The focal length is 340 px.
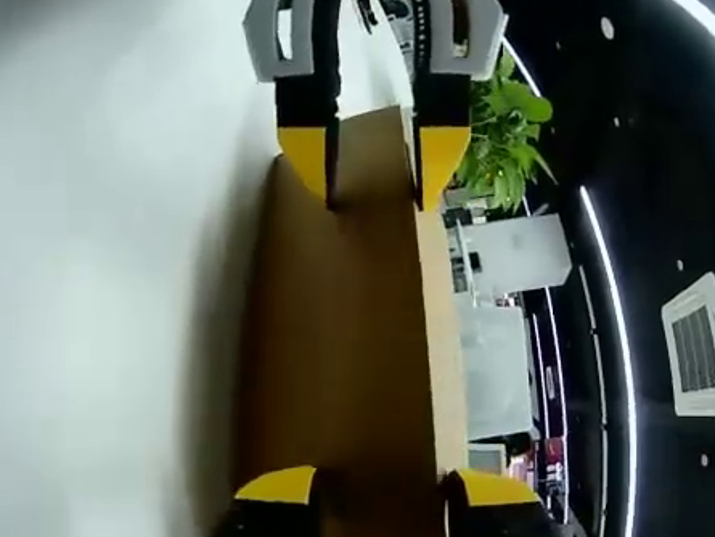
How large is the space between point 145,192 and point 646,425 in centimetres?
418.1

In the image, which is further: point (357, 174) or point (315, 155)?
point (357, 174)

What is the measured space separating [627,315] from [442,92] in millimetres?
4125

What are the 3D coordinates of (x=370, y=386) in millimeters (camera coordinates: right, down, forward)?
(5, 42, 116)

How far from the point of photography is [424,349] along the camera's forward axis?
115 millimetres

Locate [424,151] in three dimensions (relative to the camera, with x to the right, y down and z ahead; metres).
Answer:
(0.027, -0.049, 0.134)

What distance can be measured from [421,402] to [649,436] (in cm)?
404.8

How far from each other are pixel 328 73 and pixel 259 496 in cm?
14.7

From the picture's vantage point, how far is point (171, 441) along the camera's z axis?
0.109 m

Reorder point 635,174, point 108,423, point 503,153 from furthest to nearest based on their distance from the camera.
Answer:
point 635,174 > point 503,153 > point 108,423

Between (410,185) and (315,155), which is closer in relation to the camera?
(315,155)

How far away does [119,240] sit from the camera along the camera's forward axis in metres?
0.110

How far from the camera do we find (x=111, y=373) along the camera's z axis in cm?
9.5

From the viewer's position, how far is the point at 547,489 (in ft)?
7.823

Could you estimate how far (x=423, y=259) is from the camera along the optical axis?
0.140 meters

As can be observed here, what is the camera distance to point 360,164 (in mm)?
181

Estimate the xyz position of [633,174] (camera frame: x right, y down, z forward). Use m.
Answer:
(2.679, -1.068, 2.435)

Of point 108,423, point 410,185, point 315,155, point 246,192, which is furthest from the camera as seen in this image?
point 246,192

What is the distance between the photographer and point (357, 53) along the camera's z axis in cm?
55.3

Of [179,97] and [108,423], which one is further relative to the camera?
[179,97]

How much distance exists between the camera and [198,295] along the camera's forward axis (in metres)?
0.146

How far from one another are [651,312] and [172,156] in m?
3.794
